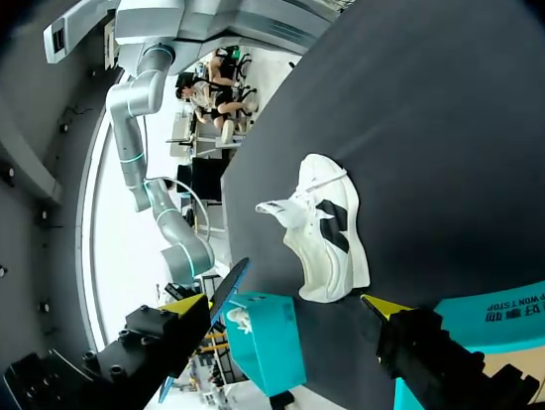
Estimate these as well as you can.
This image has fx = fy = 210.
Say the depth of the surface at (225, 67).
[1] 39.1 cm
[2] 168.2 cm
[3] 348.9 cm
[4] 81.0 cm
[3]
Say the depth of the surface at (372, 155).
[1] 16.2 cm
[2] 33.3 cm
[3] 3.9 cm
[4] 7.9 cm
[2]
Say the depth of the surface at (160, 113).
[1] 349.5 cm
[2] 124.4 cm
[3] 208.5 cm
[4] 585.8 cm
[1]
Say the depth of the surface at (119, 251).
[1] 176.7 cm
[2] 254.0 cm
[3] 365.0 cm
[2]
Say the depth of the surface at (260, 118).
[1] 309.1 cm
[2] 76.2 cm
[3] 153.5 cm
[2]
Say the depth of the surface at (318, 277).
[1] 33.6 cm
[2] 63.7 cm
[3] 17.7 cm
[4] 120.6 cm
[1]
